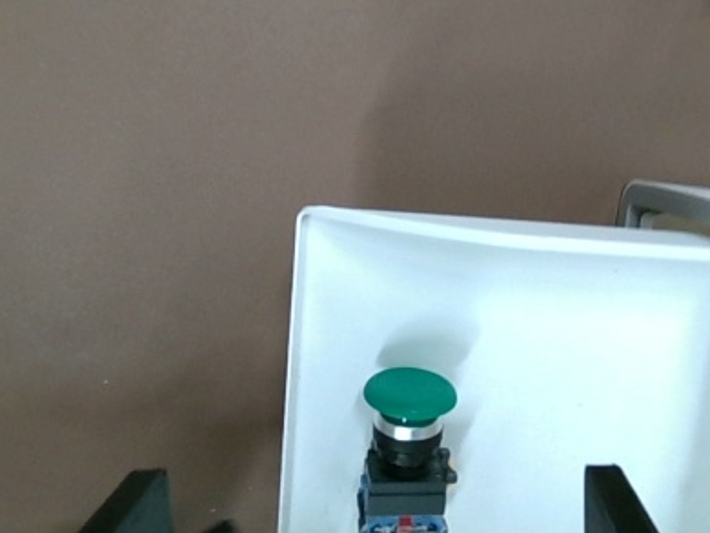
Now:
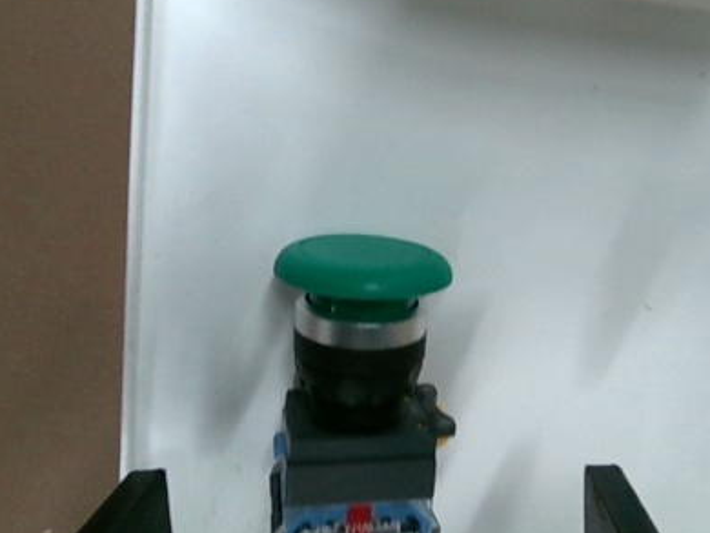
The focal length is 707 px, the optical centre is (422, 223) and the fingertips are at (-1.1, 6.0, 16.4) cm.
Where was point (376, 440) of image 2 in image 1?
[414, 484]
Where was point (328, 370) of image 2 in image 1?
[390, 449]
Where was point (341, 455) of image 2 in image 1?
[396, 491]
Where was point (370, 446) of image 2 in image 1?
[411, 487]
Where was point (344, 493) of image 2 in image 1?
[397, 510]
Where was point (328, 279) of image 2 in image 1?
[391, 406]
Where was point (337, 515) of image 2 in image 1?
[394, 521]
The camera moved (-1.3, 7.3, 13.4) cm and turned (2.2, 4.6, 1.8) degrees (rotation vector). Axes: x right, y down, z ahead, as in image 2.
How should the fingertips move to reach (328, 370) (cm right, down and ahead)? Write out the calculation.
Same point in image 1: (390, 449)
Lens distortion: small
Without the rotation = (390, 449) rotated by (-2.2, -4.6, -1.8) degrees = (340, 483)
Parallax in y = 483 − 370 = 113 px
Pixels from centre = 483 − 223 = 260 px
Depth = (focal length × move down − pixels from centre × move ahead) / parallax = (707 × 7.3 − 260 × 13.4) / 113 = (5161.1 − 3484) / 113 = 1677.1 / 113 = 14.8 cm
Right of the camera = (x − centre x) × depth / focal length = (328 − 422) × 14.8 / 707 = -2.0 cm
Down from the camera = (y − centre y) × depth / focal length = (370 − 223) × 14.8 / 707 = 3.1 cm
Offset = (right, down, depth) − fingertips = (-2.0, 3.1, 14.8) − (-1.1, 6.0, 16.4) = (-0.9, -2.9, -1.6) cm
Between the fingers? no
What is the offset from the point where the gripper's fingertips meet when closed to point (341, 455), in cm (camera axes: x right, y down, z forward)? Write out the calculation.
Same point in image 1: (396, 491)
Lens distortion: small
Without the rotation = (396, 491) rotated by (-2.2, -4.6, -1.8) degrees = (347, 526)
Parallax in y = 526 − 455 = 71 px
Pixels from centre = 526 − 223 = 303 px
Depth = (focal length × move down − pixels from centre × move ahead) / parallax = (707 × 7.3 − 303 × 13.4) / 71 = (5161.1 − 4060.2) / 71 = 1100.9 / 71 = 15.5 cm
Right of the camera = (x − centre x) × depth / focal length = (341 − 422) × 15.5 / 707 = -1.8 cm
Down from the camera = (y − centre y) × depth / focal length = (455 − 223) × 15.5 / 707 = 5.1 cm
Offset = (right, down, depth) − fingertips = (-1.8, 5.1, 15.5) − (-1.1, 6.0, 16.4) = (-0.7, -0.9, -0.9) cm
Between the fingers? yes
